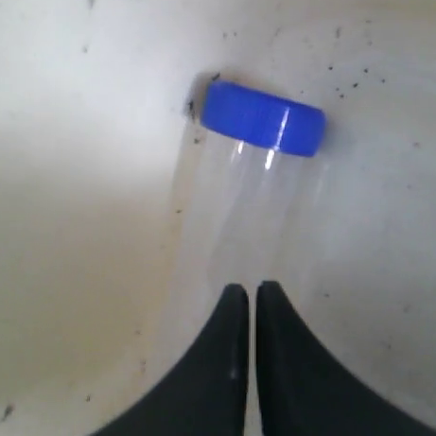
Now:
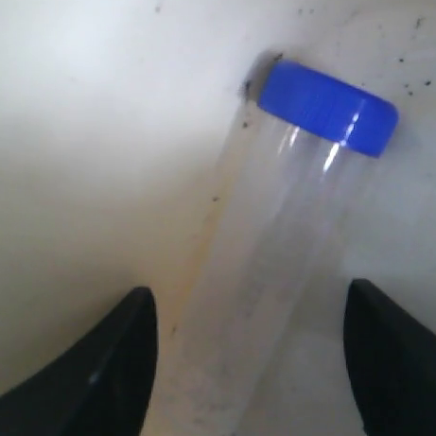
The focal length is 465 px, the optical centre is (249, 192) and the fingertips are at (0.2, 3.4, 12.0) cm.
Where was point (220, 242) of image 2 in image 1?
[182, 250]
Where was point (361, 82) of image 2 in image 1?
[300, 90]
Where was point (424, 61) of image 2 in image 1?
[349, 65]
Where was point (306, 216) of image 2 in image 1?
[254, 217]
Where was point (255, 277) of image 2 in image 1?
[217, 278]
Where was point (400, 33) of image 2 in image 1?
[325, 43]
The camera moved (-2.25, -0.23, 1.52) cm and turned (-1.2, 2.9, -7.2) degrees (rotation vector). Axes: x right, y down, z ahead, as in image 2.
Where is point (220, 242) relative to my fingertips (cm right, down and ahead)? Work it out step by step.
Match in image 1: (182, 250)
Lens distortion: small
Corrected for the turn = (182, 250) rotated by (1.2, -2.9, 7.2) degrees = (152, 230)
Disparity in x = 152 − 220 = -68 px
Pixels from centre = 152 − 249 = -97 px
Depth = (focal length × move right − pixels from centre × move ahead) ÷ disparity = (465 × (-2.25) − (-97) × 1.52) ÷ (-68) = (-1046.25 − (-147.44)) ÷ (-68) = -898.81 ÷ (-68) = 13.2 cm
Right of the camera = (x − centre x) × depth ÷ focal length = (220 − 249) × 13.2 ÷ 465 = -0.8 cm
Down from the camera = (y − centre y) × depth ÷ focal length = (242 − 192) × 13.2 ÷ 465 = 1.4 cm
From the fingertips = (right, down, depth) − fingertips = (-0.8, 1.4, 13.2) − (0.2, 3.4, 12.0) = (-1.0, -2.0, 1.2) cm
Would the fingertips close on that exact spot? no
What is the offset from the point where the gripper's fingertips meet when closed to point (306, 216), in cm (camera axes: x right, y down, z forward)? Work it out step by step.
Match in image 1: (254, 217)
Lens distortion: small
Corrected for the turn = (254, 217) rotated by (1.2, -2.9, 7.2) degrees = (228, 206)
Disparity in x = 228 − 306 = -78 px
Pixels from centre = 228 − 249 = -21 px
Depth = (focal length × move right − pixels from centre × move ahead) ÷ disparity = (465 × (-2.25) − (-21) × 1.52) ÷ (-78) = (-1046.25 − (-31.92)) ÷ (-78) = -1014.33 ÷ (-78) = 13.0 cm
Right of the camera = (x − centre x) × depth ÷ focal length = (306 − 249) × 13.0 ÷ 465 = 1.6 cm
Down from the camera = (y − centre y) × depth ÷ focal length = (216 − 192) × 13.0 ÷ 465 = 0.7 cm
From the fingertips = (right, down, depth) − fingertips = (1.6, 0.7, 13.0) − (0.2, 3.4, 12.0) = (1.4, -2.7, 1.0) cm
Would the fingertips close on that exact spot? no
